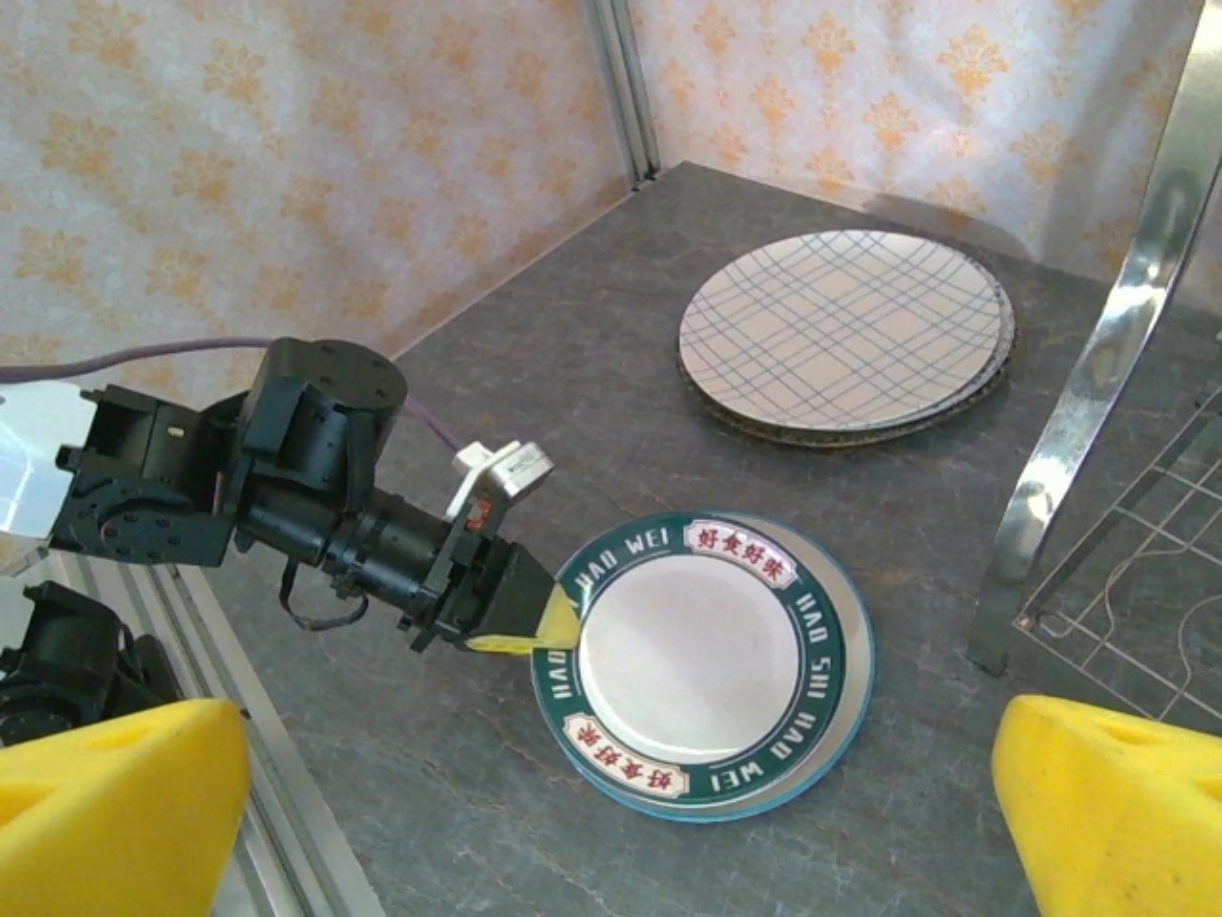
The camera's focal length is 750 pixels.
<question>How wide must the gripper open to fit around the plate at (711, 692)?
[1] 40.7 cm
[2] 9.9 cm
[3] 82.3 cm
[4] 20.1 cm</question>
<answer>4</answer>
<question>depth from camera for the plate at (711, 692)
[1] 94.4 cm
[2] 44.3 cm</question>
<answer>2</answer>
